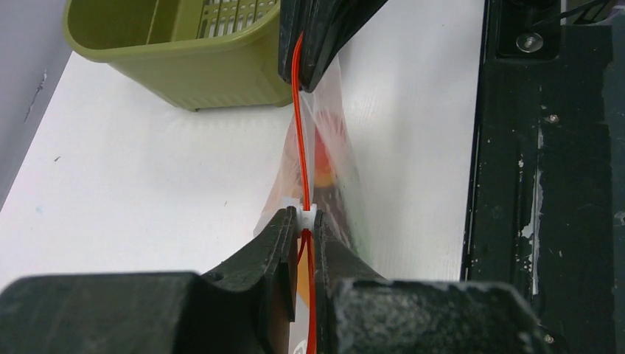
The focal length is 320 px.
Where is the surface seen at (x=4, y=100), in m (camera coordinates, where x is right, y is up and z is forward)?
(-0.531, 0.136, 0.538)

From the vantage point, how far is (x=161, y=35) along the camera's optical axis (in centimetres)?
49.1

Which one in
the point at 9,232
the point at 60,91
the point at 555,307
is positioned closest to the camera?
the point at 555,307

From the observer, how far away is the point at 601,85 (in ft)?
1.21

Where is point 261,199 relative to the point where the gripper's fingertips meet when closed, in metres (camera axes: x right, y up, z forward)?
(-0.069, -0.008, 0.273)

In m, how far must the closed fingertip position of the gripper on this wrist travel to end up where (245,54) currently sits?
0.23

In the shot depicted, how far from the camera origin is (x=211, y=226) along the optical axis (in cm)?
42.8

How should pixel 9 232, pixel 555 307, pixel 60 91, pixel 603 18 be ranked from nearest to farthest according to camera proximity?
pixel 555 307
pixel 603 18
pixel 9 232
pixel 60 91

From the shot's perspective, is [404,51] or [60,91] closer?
[404,51]

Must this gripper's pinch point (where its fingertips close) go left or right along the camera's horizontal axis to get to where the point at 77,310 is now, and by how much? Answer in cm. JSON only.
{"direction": "left", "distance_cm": 1.9}

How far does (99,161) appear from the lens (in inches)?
19.64

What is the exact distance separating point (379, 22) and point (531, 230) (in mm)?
337

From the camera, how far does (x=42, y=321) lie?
0.101 feet

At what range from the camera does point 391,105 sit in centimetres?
42.1

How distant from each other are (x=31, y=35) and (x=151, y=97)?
0.28 meters

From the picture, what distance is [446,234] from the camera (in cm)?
36.3

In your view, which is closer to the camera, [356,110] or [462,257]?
[462,257]

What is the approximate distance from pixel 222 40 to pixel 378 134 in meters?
0.22

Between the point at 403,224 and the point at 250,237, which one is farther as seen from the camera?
the point at 250,237

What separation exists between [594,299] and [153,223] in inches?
20.71

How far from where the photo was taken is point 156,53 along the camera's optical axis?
0.31 meters

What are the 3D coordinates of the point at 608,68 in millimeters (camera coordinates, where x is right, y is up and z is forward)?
(344, 133, 374)

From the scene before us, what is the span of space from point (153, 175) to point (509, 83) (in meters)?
0.50

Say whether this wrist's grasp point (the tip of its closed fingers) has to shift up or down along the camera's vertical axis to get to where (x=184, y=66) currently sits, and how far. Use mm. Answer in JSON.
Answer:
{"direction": "up", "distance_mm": 138}

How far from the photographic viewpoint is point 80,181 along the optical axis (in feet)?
1.63

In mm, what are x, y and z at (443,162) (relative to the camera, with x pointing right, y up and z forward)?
(153, 22, 387)

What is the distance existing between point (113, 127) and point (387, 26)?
0.45 m
